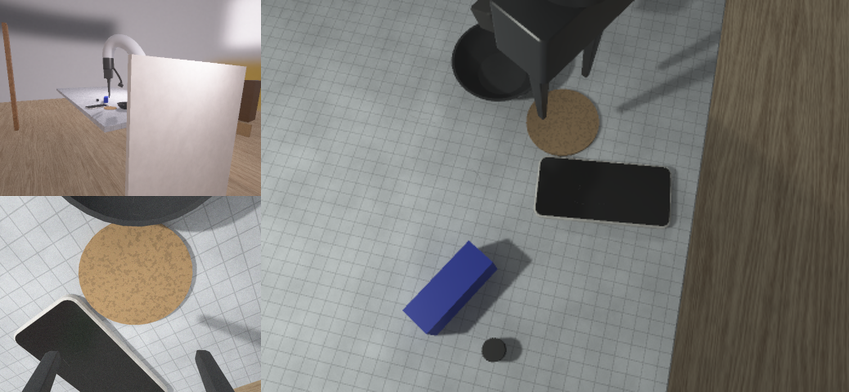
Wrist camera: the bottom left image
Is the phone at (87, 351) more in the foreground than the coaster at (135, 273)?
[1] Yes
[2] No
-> [2] No
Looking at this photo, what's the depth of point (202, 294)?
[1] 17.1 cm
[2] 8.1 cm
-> [1] 17.1 cm
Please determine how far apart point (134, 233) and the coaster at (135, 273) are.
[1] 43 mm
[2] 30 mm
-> [2] 30 mm
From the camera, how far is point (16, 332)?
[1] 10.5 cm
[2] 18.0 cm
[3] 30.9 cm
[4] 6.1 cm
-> [2] 18.0 cm
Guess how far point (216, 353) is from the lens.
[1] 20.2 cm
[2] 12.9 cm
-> [1] 20.2 cm
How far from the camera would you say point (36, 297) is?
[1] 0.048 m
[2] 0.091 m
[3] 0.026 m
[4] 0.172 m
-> [4] 0.172 m
